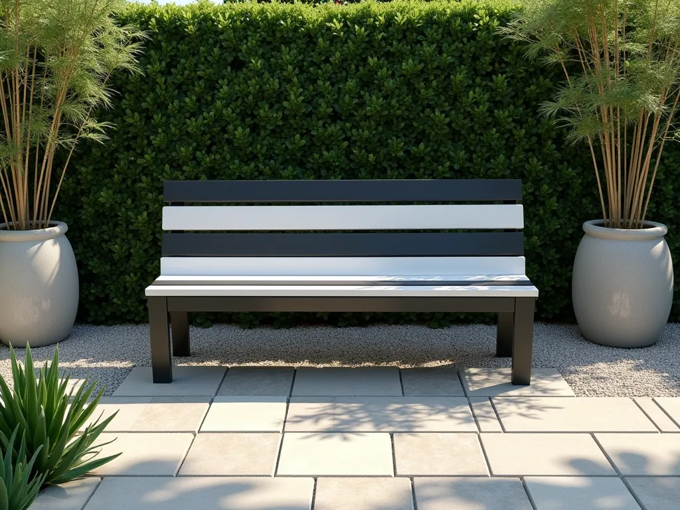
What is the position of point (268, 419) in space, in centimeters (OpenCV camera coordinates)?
(-34, 77, 354)

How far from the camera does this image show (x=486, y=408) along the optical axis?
12.0ft

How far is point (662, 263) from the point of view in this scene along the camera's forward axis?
460 centimetres

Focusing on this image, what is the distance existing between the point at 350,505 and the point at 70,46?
3169 millimetres

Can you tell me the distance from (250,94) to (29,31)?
4.46 feet

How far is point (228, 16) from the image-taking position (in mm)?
4871

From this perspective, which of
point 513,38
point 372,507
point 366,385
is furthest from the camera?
point 513,38

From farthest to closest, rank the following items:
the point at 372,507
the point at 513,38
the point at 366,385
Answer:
1. the point at 513,38
2. the point at 366,385
3. the point at 372,507

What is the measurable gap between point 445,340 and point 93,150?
2.62m

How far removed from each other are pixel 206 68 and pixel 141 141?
0.64 meters

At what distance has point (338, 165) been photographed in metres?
4.93

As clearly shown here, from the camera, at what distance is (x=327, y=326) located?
5156 millimetres

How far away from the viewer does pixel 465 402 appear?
3.73 metres

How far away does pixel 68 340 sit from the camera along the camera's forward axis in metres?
4.90

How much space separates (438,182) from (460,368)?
1.08 meters

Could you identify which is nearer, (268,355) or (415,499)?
(415,499)

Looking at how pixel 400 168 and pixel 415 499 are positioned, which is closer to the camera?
pixel 415 499

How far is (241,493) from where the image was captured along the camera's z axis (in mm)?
2863

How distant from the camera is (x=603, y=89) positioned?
14.5ft

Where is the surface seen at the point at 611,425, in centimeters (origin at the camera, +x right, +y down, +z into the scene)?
(125, 79, 347)

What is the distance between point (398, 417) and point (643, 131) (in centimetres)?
252

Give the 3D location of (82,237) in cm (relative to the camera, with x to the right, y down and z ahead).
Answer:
(-178, -12, 520)

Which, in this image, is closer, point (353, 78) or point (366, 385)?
point (366, 385)
